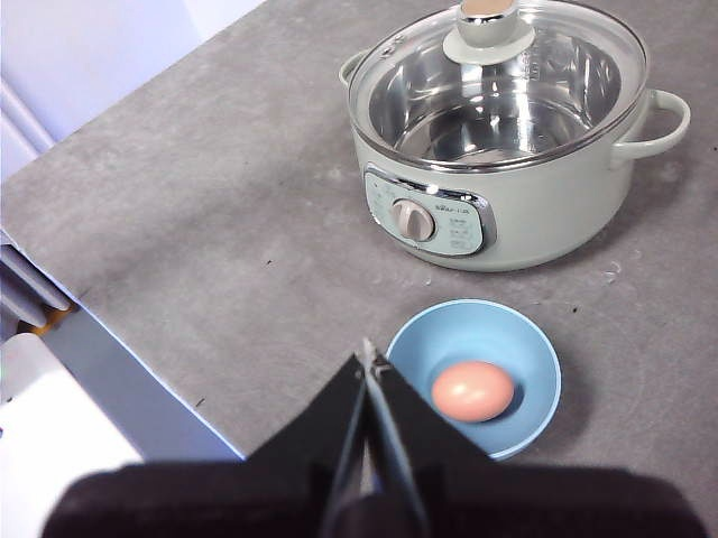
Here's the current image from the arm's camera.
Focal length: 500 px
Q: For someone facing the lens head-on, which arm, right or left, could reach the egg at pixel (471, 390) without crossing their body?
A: left
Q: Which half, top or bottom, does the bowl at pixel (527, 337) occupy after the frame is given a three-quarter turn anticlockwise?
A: bottom
